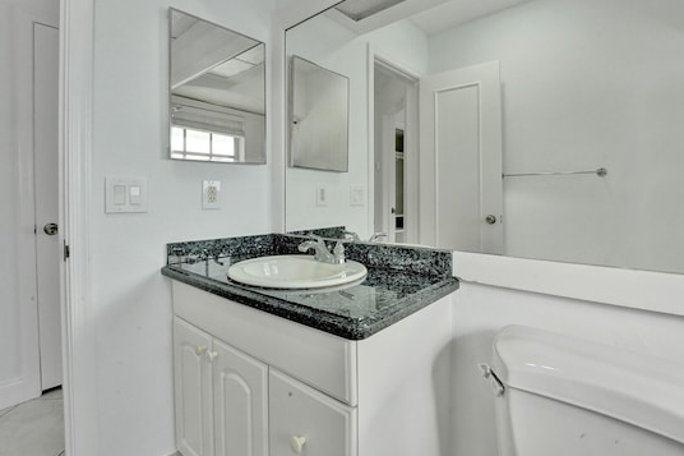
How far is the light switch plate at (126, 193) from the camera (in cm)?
126.0
